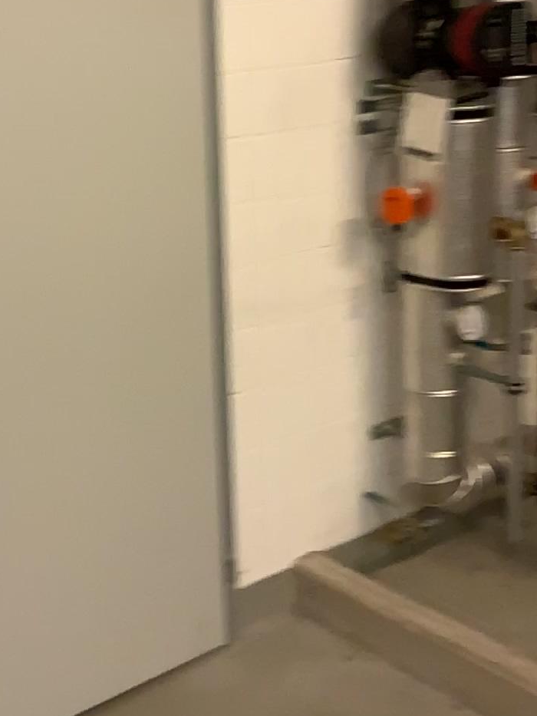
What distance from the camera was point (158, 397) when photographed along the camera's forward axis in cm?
271

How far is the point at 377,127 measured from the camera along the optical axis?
9.85 ft

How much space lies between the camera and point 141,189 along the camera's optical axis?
2.56 m

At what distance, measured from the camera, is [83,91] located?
2398 mm

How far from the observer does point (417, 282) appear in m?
2.95

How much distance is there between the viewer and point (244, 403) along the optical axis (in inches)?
114

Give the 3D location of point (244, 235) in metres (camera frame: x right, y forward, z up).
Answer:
(-0.05, 2.78, 0.28)

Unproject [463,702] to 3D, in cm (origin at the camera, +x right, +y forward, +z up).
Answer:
(41, 276, -73)

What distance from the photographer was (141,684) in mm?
2830

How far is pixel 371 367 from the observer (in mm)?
3193

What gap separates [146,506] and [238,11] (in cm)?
111

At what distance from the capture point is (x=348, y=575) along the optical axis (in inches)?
120

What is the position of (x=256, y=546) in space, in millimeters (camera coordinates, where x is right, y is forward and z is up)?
(-32, 3047, -453)
